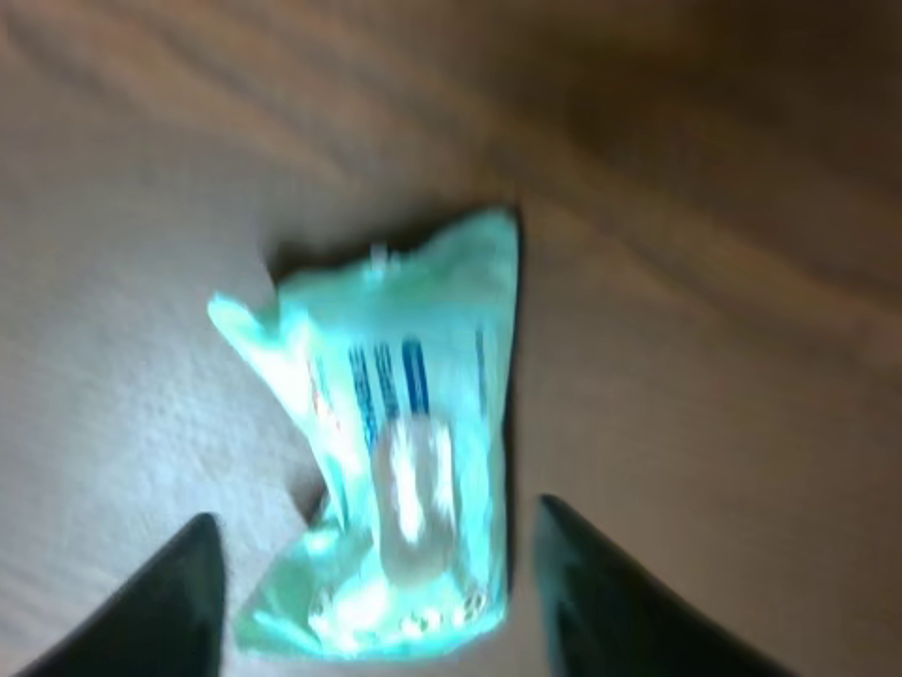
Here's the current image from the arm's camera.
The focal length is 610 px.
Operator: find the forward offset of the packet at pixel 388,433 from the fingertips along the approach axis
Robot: 0.046 m
